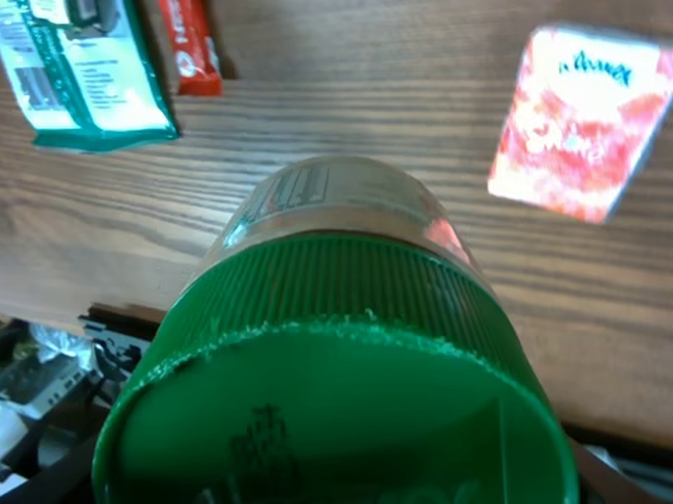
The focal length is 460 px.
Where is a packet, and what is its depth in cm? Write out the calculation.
Location: (603, 77)
Endpoints: (563, 213), (615, 31)
Size in pixels = sqrt((615 - 563)^2 + (213 - 31)^2) = 189 px
Physical size: about 7.4 cm
Distance from the camera = focal length * physical size / size in pixels = 460 * 7.4 / 189 = 18.0 cm
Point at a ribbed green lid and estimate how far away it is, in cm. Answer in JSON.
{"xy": [356, 317], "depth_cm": 5.3}
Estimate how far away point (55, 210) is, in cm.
42.9
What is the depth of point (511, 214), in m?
0.245
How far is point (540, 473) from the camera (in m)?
0.073
